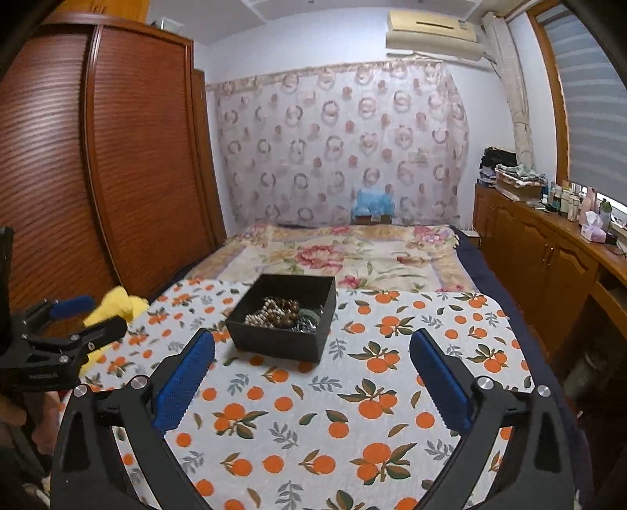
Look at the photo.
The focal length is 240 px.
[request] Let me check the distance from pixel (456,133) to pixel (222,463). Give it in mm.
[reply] ~2356 millimeters
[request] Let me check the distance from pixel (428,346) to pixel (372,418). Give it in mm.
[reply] ~183 millimeters
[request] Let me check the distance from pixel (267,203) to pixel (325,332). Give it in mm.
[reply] ~2128 millimeters
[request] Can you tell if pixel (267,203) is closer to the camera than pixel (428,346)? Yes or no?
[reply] no
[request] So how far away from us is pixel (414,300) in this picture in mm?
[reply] Looks like 380 millimeters.
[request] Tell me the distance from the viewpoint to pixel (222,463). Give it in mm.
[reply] Maybe 174 millimeters.
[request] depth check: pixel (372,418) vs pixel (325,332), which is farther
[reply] Farther: pixel (325,332)
